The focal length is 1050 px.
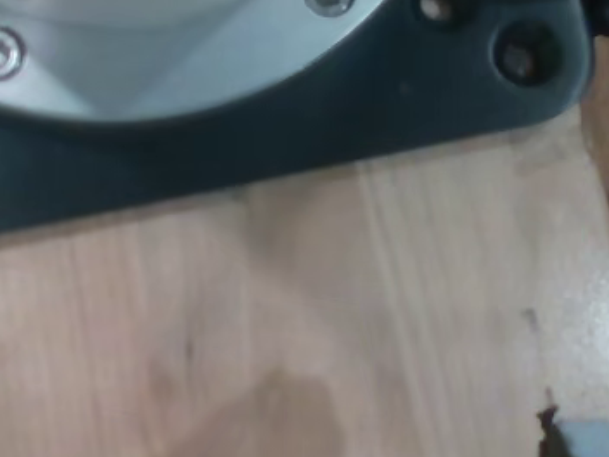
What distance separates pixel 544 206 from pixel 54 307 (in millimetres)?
87

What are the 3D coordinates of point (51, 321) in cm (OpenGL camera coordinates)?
(-4.3, -1.6, -17.7)

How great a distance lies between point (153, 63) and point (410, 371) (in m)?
0.074

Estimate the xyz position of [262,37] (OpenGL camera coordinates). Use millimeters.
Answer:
(-6, 27, -147)

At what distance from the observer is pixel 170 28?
13.1 centimetres

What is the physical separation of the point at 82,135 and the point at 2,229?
2.6 centimetres

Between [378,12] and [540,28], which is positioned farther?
[540,28]

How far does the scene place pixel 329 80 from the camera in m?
0.164

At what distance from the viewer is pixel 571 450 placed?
121 mm

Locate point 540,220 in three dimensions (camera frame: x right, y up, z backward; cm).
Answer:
(4.2, 0.1, -19.1)

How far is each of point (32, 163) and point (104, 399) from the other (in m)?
0.043

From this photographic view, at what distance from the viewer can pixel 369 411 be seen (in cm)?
18.5

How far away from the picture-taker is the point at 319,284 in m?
0.184

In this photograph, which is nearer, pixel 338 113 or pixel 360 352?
pixel 338 113

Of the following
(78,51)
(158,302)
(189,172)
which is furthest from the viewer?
(158,302)

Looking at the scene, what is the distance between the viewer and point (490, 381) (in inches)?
7.39

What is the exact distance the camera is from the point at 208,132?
16.1cm

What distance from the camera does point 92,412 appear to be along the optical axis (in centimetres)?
17.8

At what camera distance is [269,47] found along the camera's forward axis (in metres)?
0.154

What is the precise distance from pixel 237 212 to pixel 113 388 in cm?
3.6

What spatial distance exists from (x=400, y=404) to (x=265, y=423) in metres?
0.024

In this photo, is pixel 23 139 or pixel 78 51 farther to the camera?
pixel 23 139

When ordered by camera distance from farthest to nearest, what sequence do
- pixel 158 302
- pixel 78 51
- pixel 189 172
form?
1. pixel 158 302
2. pixel 189 172
3. pixel 78 51
